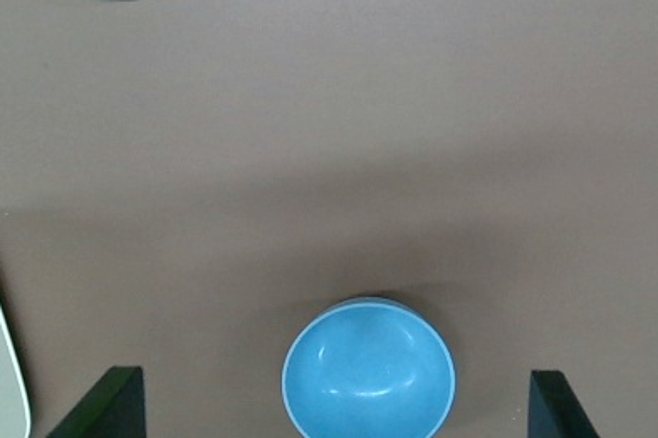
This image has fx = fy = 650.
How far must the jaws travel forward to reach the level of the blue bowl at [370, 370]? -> 0.366 meters
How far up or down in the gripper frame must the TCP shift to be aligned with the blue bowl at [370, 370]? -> 0.165 meters down
